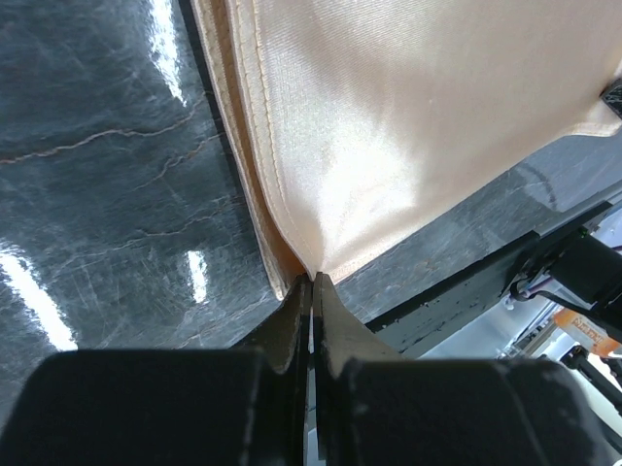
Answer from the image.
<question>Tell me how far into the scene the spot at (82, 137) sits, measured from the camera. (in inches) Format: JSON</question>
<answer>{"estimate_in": 3.1}</answer>
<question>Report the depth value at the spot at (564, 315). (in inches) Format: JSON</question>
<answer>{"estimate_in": 41.3}</answer>
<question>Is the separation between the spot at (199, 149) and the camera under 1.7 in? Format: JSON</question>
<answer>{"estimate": false}</answer>
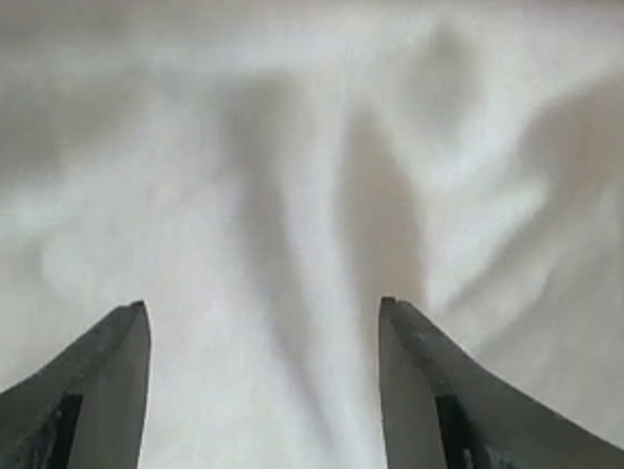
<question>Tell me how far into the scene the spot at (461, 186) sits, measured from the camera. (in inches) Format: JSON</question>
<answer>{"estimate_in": 8.5}</answer>
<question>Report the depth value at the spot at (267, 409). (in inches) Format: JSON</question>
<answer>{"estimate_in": 9.1}</answer>
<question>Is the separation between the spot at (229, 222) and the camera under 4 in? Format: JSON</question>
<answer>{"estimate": false}</answer>
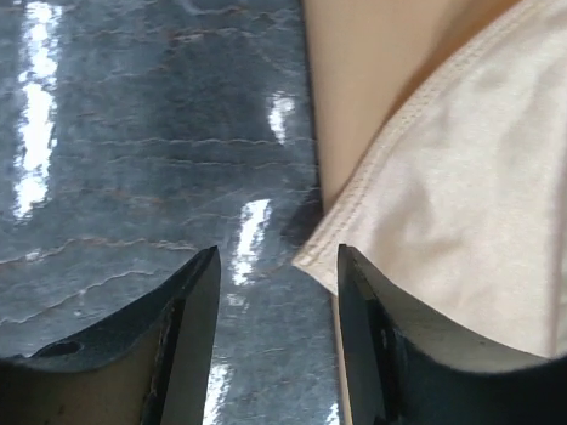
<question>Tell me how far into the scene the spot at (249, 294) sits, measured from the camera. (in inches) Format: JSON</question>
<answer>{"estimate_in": 7.4}</answer>
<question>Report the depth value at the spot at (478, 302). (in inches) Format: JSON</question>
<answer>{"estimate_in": 8.7}</answer>
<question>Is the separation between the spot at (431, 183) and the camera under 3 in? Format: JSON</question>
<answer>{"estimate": false}</answer>
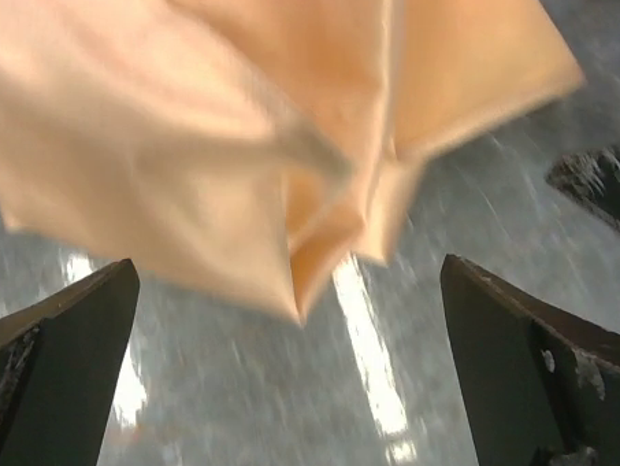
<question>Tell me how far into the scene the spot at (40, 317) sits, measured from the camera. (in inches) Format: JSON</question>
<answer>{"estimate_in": 3.9}</answer>
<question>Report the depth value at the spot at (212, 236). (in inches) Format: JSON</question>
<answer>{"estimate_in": 6.7}</answer>
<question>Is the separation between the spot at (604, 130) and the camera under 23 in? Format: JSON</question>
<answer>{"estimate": true}</answer>
